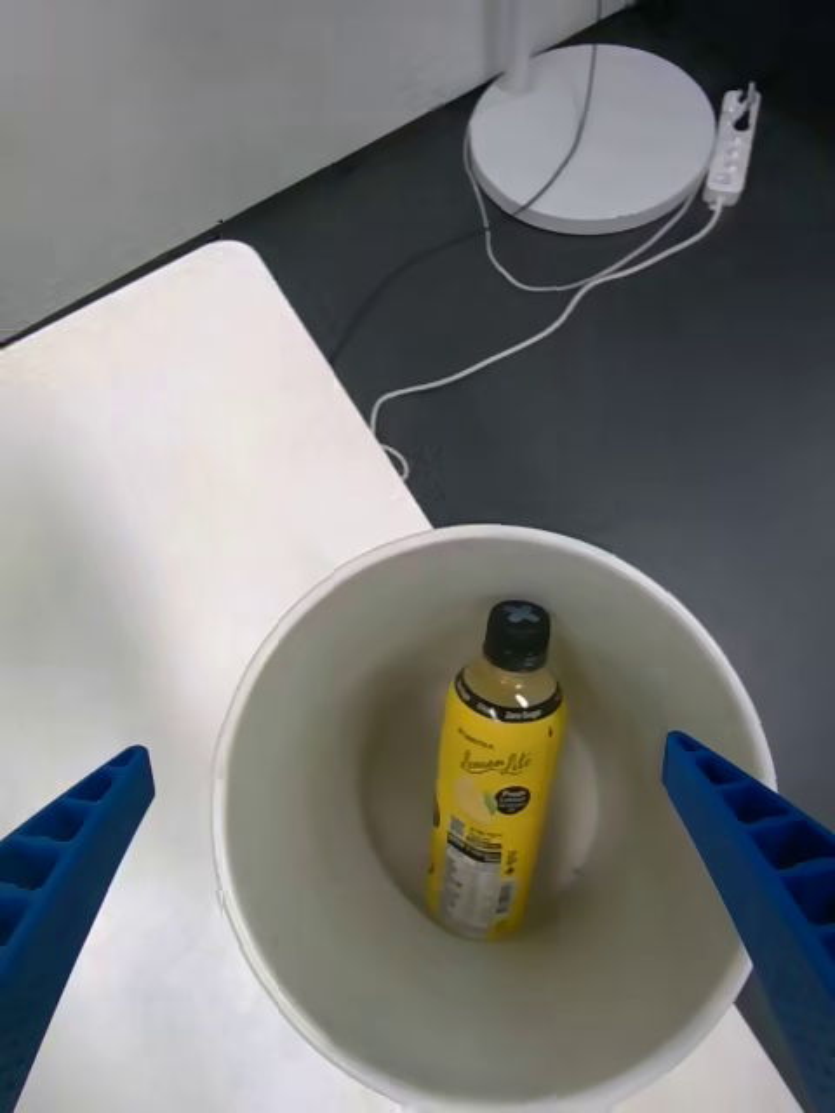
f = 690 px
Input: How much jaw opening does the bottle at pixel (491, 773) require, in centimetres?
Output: I'd estimate 5.9 cm.
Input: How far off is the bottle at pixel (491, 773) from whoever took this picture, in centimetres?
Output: 33.6 cm.
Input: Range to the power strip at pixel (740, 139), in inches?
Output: Maybe 61.3 in.
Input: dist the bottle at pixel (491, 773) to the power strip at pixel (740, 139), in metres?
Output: I'd say 1.782 m.
